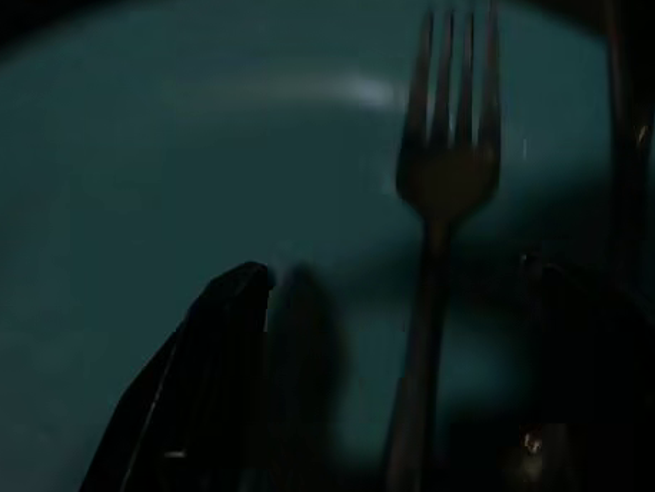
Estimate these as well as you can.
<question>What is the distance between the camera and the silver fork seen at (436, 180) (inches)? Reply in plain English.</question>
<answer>The estimated depth of the silver fork seen at (436, 180) from the camera is 5.1 in.</answer>
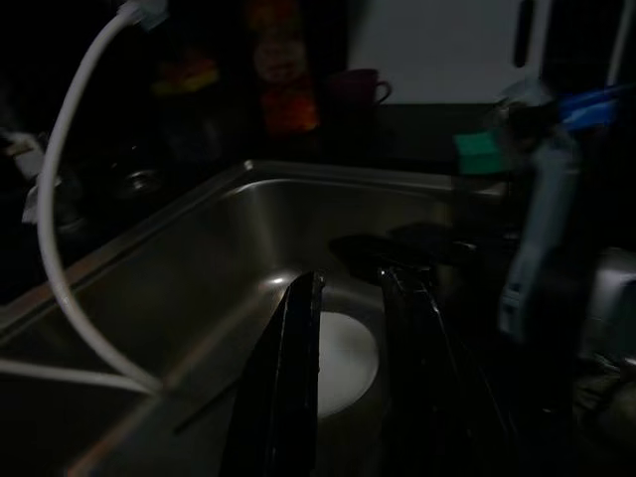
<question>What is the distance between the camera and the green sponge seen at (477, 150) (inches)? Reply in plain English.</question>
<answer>The estimated depth of the green sponge seen at (477, 150) from the camera is 16.8 in.</answer>
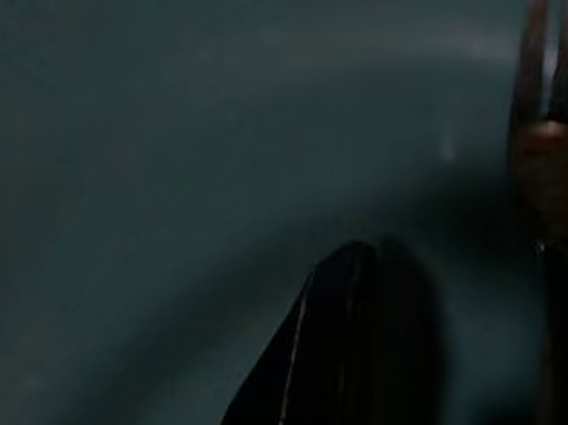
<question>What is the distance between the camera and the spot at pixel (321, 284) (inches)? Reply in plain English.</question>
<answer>The estimated depth of the spot at pixel (321, 284) from the camera is 3.8 in.</answer>
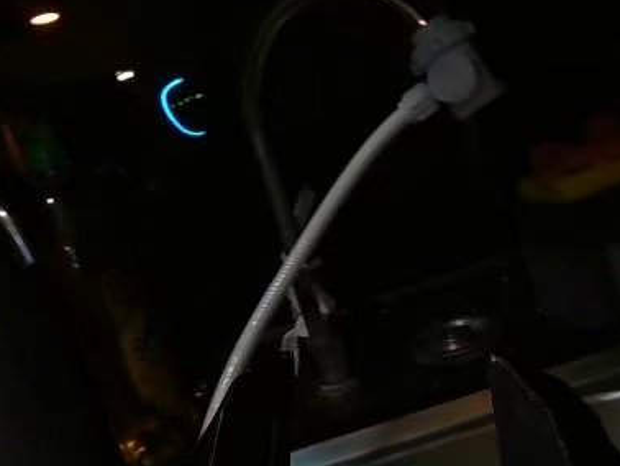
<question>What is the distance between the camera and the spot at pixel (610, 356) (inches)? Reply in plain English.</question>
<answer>The estimated depth of the spot at pixel (610, 356) from the camera is 18.0 in.</answer>
